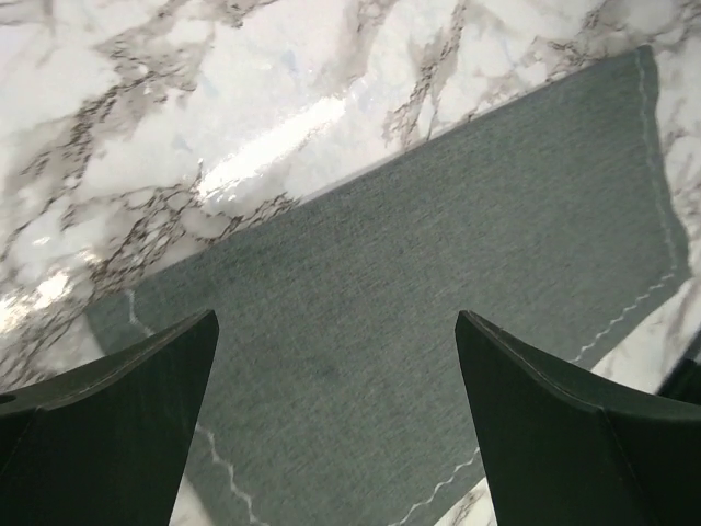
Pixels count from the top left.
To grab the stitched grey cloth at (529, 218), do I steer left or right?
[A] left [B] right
B
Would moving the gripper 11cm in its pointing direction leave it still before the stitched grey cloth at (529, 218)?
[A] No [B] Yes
B
